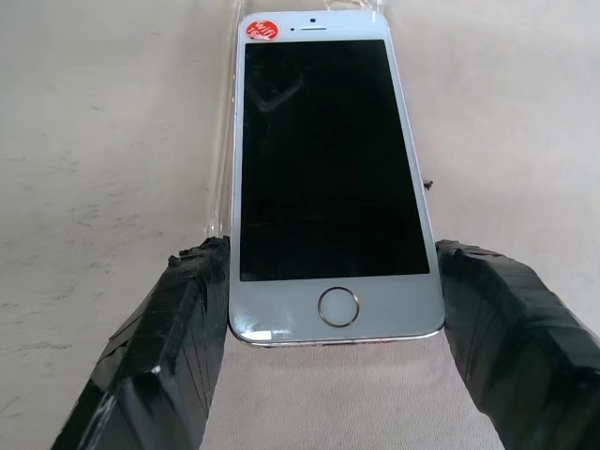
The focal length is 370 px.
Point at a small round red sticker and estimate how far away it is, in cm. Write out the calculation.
Position in the image: (262, 28)
Edges: (246, 30), (277, 30)
Size in pixels = 277 − 246 = 31 px
Real size ≈ 1.2 cm
Depth = focal length × real size / size in pixels = 370 × 1.2 / 31 = 14.3 cm
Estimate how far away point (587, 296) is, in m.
0.122
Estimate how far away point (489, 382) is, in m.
0.069
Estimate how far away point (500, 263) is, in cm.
7.5
